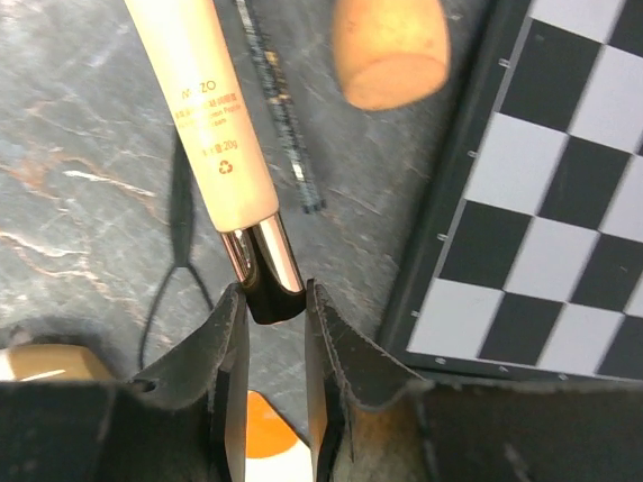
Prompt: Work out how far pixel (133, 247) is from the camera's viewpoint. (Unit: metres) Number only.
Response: 0.194

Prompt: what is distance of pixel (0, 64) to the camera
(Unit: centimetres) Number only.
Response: 16.0

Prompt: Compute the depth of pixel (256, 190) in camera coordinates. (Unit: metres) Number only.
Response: 0.123

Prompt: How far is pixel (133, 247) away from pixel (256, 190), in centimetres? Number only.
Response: 9.4

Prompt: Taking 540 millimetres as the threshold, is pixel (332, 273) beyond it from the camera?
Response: No

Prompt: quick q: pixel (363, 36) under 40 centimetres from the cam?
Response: Yes

